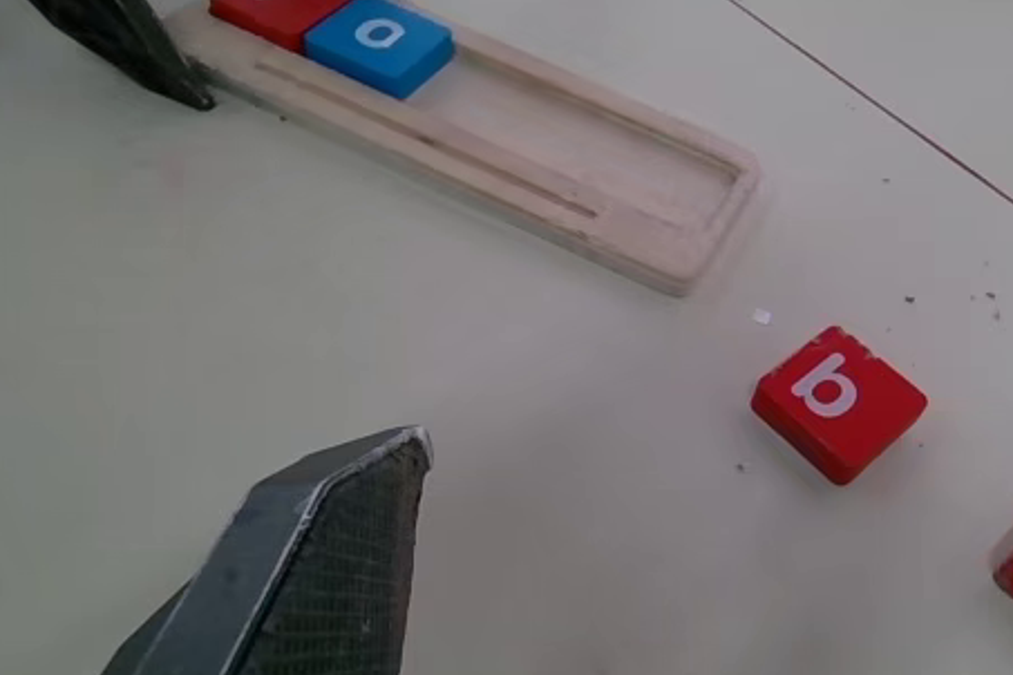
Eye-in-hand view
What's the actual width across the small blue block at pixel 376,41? 3 centimeters
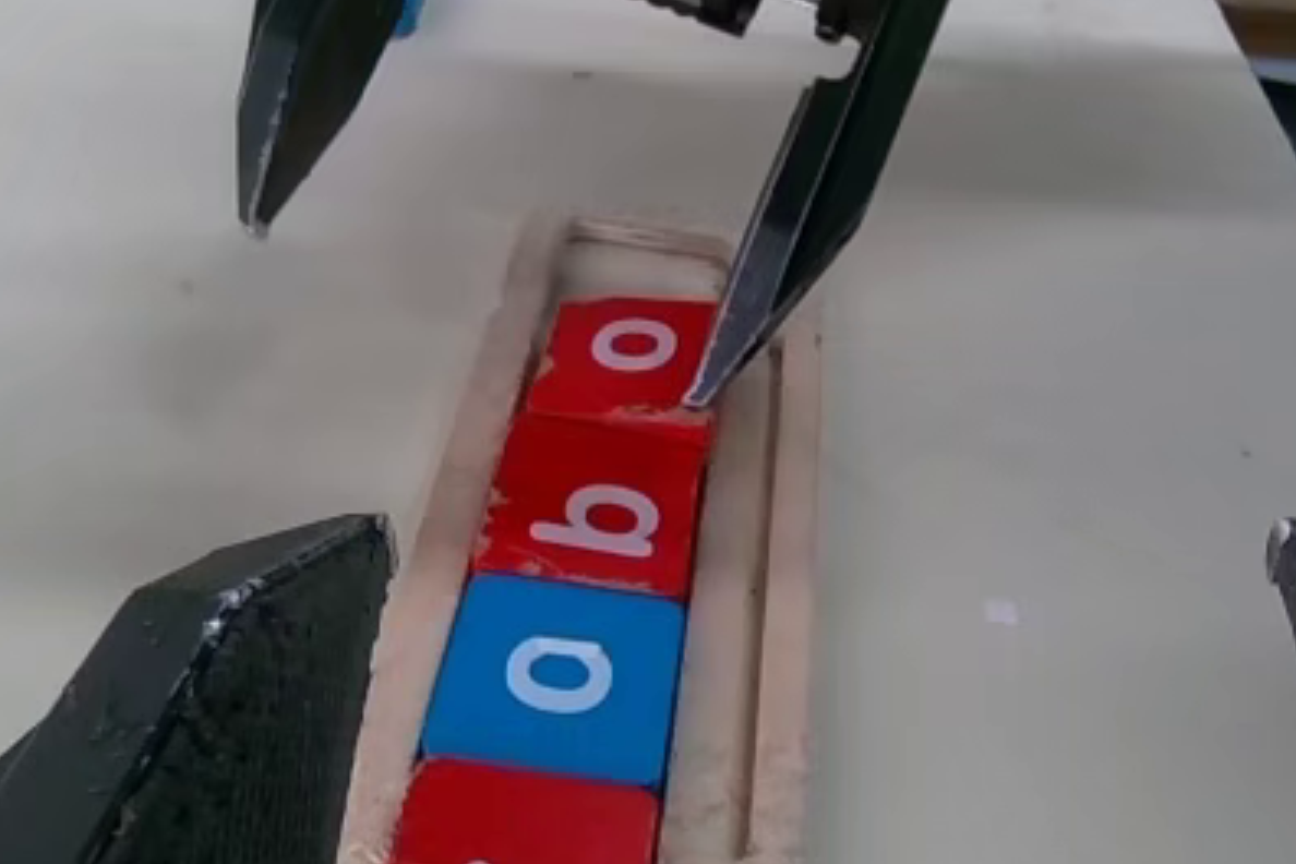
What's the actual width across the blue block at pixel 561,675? 3 centimeters
